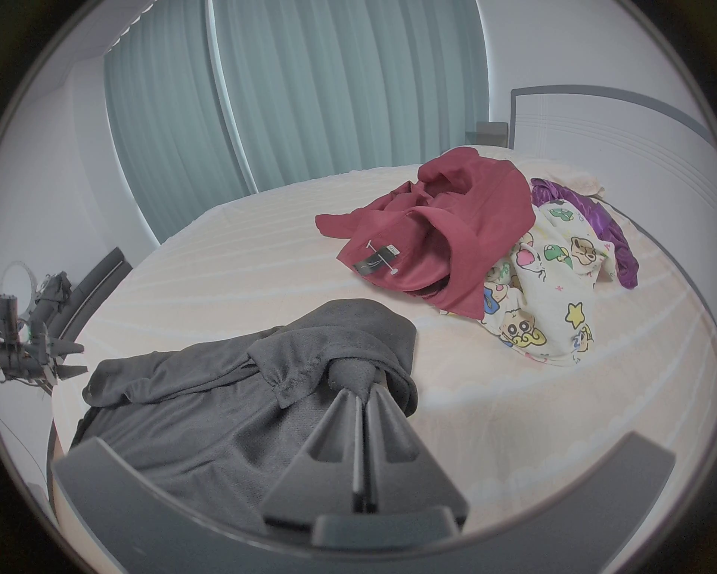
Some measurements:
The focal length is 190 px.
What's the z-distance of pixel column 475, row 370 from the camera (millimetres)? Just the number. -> 141
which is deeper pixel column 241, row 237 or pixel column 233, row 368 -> pixel column 241, row 237
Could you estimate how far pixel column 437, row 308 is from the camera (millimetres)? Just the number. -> 197
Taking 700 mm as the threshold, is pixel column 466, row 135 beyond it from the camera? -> yes
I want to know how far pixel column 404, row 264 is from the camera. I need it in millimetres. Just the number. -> 164
